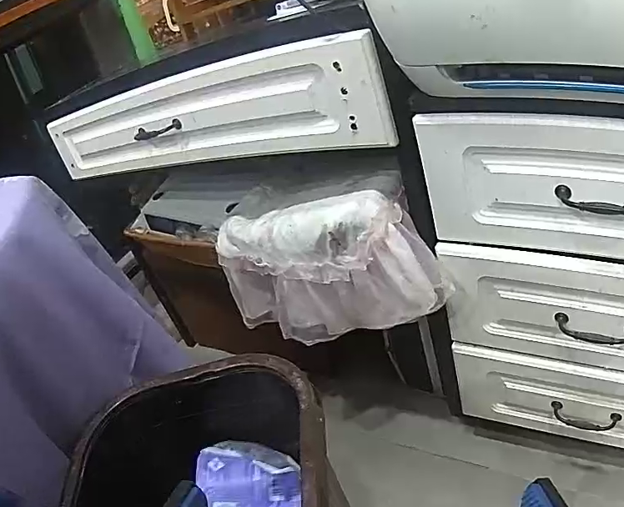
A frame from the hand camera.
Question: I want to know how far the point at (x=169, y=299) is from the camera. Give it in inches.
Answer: 49.7

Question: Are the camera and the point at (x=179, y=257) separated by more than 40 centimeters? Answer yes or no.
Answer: yes

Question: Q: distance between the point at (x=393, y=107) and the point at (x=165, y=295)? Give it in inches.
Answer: 34.2

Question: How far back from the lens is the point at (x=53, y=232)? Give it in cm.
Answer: 41.0

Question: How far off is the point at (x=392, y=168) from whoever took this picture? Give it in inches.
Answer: 28.0

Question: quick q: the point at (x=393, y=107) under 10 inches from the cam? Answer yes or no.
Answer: no

